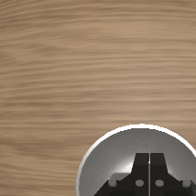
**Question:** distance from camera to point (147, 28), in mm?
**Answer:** Somewhere near 224 millimeters.

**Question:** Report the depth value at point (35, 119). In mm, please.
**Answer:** Estimated at 233 millimeters.

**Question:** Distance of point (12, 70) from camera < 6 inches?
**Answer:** no

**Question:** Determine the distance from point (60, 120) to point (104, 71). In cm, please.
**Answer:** 6.9 centimeters

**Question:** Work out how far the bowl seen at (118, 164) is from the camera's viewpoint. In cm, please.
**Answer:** Depth: 19.8 centimeters.

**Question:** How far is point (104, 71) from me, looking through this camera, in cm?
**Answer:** Looks like 22.4 centimeters.

